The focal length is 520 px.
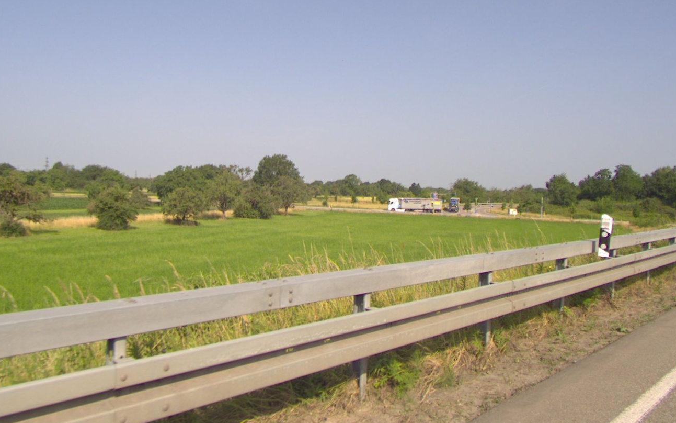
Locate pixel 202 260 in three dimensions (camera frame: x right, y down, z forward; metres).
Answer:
(-10.41, 3.61, 38.82)

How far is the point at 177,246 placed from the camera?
46947 mm

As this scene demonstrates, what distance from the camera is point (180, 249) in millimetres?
45127

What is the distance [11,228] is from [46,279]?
93.3ft

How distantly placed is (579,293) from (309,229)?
2748 inches

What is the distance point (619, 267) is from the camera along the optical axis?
7.64 metres

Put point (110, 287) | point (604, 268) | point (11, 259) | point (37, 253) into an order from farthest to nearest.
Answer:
point (37, 253)
point (11, 259)
point (110, 287)
point (604, 268)

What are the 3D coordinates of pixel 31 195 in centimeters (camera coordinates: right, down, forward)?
(-3273, -161, 5183)

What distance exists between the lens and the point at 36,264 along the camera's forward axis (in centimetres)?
3222

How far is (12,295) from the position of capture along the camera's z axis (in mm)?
24136

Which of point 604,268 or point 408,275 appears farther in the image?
point 408,275

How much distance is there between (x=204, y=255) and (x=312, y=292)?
54.1ft

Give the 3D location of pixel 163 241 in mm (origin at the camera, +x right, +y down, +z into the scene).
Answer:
(-17323, 2904, 49721)

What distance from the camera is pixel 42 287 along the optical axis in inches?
1019

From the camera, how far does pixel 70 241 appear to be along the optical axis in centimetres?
4624

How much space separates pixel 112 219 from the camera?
64.8m

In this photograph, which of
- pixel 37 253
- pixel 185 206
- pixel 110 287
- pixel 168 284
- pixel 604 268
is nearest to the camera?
pixel 604 268

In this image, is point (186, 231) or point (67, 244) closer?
point (67, 244)

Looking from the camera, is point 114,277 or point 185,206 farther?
point 185,206

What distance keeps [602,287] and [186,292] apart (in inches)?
906

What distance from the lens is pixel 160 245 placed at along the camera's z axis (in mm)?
46881

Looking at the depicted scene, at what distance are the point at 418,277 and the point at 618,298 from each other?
27.8 meters

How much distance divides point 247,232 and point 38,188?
959 inches
